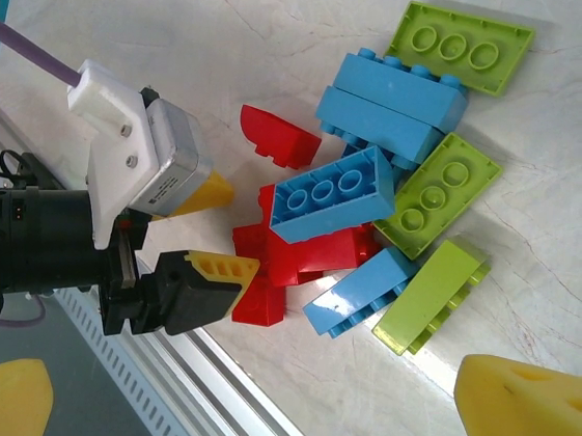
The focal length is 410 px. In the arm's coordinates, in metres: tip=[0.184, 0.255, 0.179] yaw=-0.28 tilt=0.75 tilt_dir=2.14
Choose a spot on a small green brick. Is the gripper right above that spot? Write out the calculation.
Small green brick: at (455, 267)
Where the gripper would land: (409, 294)
Gap right in the image ≈ 0.022 m
Gap up in the image ≈ 0.015 m
Image right, in the arm's axes = (cos(yaw), sin(yaw)) = (cos(-0.28), sin(-0.28)) = (0.961, -0.276)
Image up, in the arm's axes = (-sin(yaw), cos(yaw)) = (0.276, 0.961)
Move = gap right × image right + gap up × image up = 0.022 × (0.961, -0.276) + 0.015 × (0.276, 0.961) = (0.025, 0.008) m
Goal = tip + move = (0.184, 0.255) + (0.025, 0.008) = (0.209, 0.263) m
Distance to move = √(0.025² + 0.008²) = 0.026 m
Lined up (within 0.02 m)? 0.026 ≥ 0.02, so no
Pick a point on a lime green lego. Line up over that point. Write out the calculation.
Lime green lego: at (474, 49)
Where the gripper would land: (409, 294)
Gap right in the image ≈ 0.031 m
Gap up in the image ≈ 0.121 m
Image right, in the arm's axes = (cos(yaw), sin(yaw)) = (cos(-0.28), sin(-0.28)) = (0.961, -0.276)
Image up, in the arm's axes = (-sin(yaw), cos(yaw)) = (0.276, 0.961)
Move = gap right × image right + gap up × image up = 0.031 × (0.961, -0.276) + 0.121 × (0.276, 0.961) = (0.063, 0.108) m
Goal = tip + move = (0.184, 0.255) + (0.063, 0.108) = (0.247, 0.363) m
Distance to move = √(0.063² + 0.108²) = 0.125 m
Lined up already (within 0.02 m)? 0.125 ≥ 0.02, so no
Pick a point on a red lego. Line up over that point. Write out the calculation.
Red lego: at (278, 139)
Where the gripper would land: (409, 294)
Gap right in the image ≈ -0.074 m
Gap up in the image ≈ 0.089 m
Image right, in the arm's axes = (cos(yaw), sin(yaw)) = (cos(-0.28), sin(-0.28)) = (0.961, -0.276)
Image up, in the arm's axes = (-sin(yaw), cos(yaw)) = (0.276, 0.961)
Move = gap right × image right + gap up × image up = -0.074 × (0.961, -0.276) + 0.089 × (0.276, 0.961) = (-0.047, 0.106) m
Goal = tip + move = (0.184, 0.255) + (-0.047, 0.106) = (0.137, 0.361) m
Distance to move = √((-0.047)² + 0.106²) = 0.116 m
Lined up already (within 0.02 m)? 0.116 ≥ 0.02, so no
